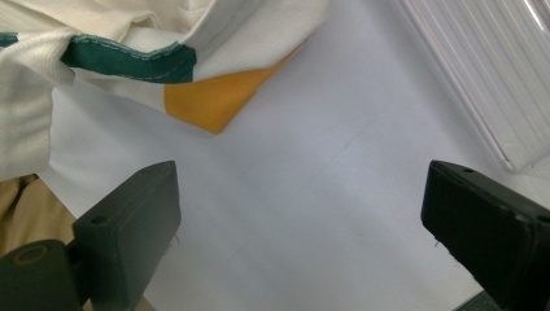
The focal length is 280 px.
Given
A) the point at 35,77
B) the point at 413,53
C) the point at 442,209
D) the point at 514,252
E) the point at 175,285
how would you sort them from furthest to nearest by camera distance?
the point at 175,285
the point at 413,53
the point at 35,77
the point at 442,209
the point at 514,252

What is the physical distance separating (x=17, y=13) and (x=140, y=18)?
5.4cm

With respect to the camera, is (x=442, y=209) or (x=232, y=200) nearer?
(x=442, y=209)

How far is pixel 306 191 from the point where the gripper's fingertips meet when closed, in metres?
0.095

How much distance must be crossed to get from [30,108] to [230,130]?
0.354 feet

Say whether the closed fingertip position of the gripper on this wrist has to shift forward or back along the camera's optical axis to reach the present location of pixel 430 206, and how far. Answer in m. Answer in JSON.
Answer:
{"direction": "back", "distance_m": 0.021}

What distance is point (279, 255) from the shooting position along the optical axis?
0.212 meters

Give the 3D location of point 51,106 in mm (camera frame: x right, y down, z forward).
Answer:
(-106, -23, 133)

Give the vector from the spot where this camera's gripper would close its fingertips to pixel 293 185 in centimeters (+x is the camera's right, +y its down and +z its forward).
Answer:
(0.5, 1.6, 9.2)

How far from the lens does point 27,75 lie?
0.377 ft

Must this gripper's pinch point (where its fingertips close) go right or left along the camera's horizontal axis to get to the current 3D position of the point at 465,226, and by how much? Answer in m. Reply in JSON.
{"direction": "right", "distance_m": 0.044}

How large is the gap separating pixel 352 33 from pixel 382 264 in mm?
168

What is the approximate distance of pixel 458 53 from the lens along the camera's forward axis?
0.613 ft

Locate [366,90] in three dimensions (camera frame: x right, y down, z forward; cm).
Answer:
(6.3, -4.5, 19.3)

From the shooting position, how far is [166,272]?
0.715 ft

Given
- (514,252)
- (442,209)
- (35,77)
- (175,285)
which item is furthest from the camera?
(175,285)

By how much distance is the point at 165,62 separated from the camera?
0.347 ft

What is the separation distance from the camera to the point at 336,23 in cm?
18.8

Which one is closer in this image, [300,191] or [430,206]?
[430,206]

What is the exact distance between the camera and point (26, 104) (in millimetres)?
125

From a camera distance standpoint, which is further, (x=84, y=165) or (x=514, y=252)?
(x=84, y=165)

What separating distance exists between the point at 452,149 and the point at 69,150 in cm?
27.5

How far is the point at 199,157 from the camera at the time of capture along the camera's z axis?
204 millimetres

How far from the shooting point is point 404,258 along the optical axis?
208 mm

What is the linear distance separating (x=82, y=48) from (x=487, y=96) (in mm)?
233

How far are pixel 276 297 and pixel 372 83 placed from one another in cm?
17.4

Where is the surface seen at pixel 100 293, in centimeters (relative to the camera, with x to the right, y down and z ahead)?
(-3.9, 3.1, 6.2)
